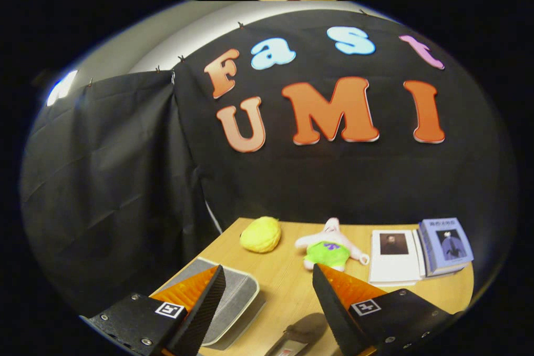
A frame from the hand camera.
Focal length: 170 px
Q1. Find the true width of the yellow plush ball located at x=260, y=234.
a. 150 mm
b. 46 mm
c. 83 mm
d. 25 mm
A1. a. 150 mm

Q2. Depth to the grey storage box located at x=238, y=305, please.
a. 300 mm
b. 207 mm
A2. a. 300 mm

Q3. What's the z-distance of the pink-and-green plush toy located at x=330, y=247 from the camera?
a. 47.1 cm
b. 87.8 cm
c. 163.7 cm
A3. a. 47.1 cm

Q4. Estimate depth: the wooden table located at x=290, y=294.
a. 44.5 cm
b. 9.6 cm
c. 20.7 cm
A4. a. 44.5 cm

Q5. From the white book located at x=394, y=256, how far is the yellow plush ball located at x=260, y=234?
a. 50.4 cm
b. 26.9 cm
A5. a. 50.4 cm

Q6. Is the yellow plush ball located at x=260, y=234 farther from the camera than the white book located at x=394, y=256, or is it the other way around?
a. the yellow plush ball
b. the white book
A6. a. the yellow plush ball

